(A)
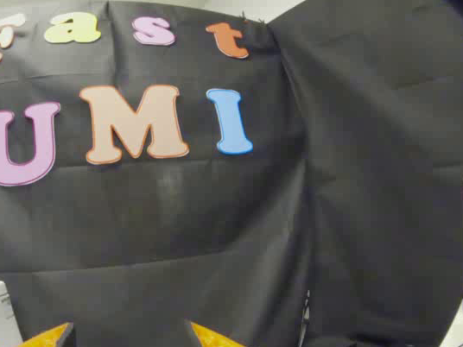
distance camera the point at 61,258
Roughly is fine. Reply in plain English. Roughly 687mm.
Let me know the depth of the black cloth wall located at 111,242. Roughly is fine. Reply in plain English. 765mm from the camera.
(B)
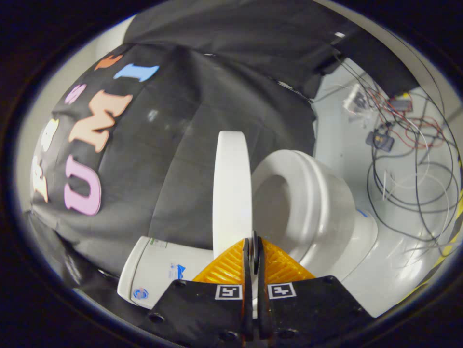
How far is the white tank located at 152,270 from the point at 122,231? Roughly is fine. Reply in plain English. Roughly 420mm.
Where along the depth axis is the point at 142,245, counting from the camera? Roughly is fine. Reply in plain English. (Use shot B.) 393mm, roughly.
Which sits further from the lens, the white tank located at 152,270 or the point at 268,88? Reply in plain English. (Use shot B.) The point at 268,88 is further away.
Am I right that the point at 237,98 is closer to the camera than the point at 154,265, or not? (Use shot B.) No
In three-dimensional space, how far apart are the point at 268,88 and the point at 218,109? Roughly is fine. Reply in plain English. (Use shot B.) Around 306mm, point to point.
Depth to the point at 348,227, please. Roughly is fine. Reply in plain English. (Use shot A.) Looks like 1015mm.
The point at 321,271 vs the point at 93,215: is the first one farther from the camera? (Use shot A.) Yes
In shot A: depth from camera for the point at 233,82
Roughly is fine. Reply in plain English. Around 1102mm.
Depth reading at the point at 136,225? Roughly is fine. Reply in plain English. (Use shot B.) The camera is 606mm from the point at 136,225.
